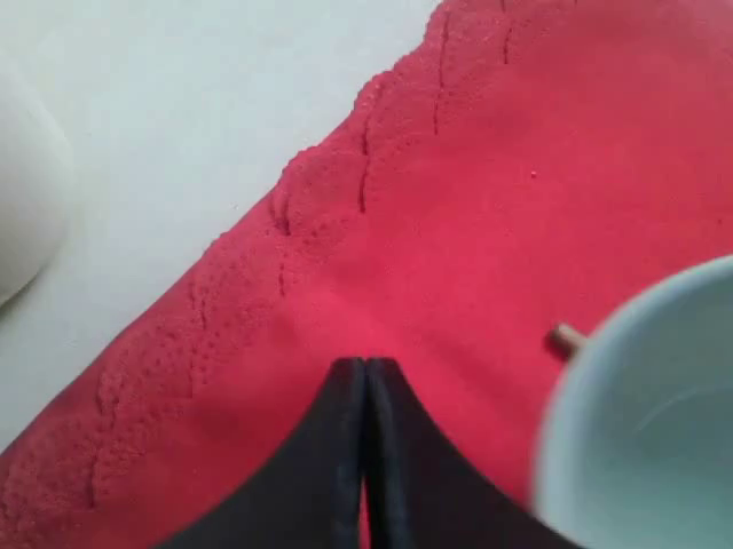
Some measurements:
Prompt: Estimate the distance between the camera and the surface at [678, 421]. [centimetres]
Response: 15.7 centimetres

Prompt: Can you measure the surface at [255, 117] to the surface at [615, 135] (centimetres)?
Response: 12.6 centimetres

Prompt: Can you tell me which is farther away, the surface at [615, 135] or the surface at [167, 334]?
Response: The surface at [615, 135]

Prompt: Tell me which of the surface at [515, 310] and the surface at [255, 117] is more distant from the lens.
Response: The surface at [255, 117]

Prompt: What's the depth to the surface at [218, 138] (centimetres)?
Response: 19.7 centimetres

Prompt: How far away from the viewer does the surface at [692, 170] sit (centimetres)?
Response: 19.3 centimetres

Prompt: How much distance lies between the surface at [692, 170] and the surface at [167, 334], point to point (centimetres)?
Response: 17.8 centimetres

